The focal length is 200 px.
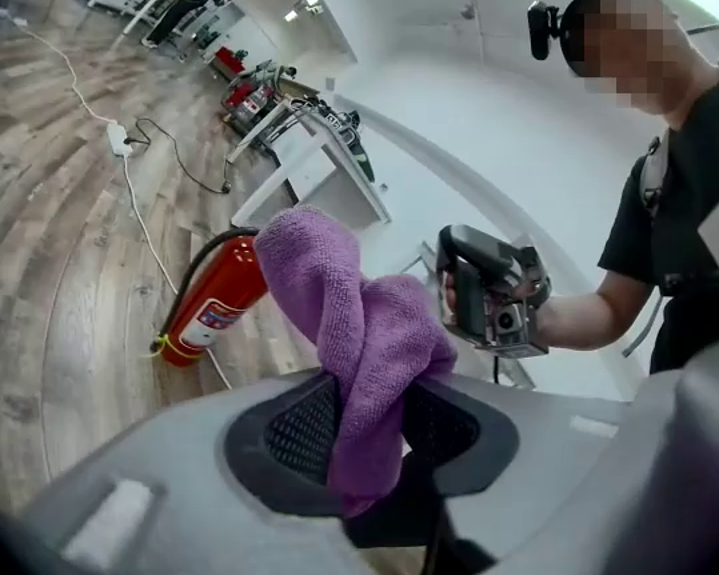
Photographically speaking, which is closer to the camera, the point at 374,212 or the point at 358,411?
the point at 358,411

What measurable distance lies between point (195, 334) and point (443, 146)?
1.943m

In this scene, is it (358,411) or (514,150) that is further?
(514,150)

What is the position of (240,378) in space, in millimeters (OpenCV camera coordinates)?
(-368, 286, 560)

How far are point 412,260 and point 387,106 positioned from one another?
2109 mm

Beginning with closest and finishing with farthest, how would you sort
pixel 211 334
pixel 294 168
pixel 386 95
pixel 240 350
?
1. pixel 211 334
2. pixel 240 350
3. pixel 294 168
4. pixel 386 95

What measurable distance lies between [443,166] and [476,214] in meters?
0.563

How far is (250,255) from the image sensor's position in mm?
313

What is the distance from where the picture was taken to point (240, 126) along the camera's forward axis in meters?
2.051

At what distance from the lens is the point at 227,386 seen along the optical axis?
50.2cm

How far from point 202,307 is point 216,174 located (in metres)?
1.281

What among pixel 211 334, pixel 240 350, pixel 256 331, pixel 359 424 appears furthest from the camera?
pixel 256 331

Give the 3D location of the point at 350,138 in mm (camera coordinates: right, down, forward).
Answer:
(-67, -956, 1100)

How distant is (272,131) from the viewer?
2.354 metres

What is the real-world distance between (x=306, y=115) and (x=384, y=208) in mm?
826

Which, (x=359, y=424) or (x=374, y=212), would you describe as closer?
(x=359, y=424)

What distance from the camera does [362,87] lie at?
206.0cm

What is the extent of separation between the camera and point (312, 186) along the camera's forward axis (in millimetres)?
2129

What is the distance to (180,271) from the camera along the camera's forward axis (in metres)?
0.558

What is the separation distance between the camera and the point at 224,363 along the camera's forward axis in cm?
54.2

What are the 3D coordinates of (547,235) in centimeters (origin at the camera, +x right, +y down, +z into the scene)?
(117.2, -30.4, 94.9)

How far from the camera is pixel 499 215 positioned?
47.88 inches

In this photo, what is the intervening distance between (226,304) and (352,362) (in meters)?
0.347
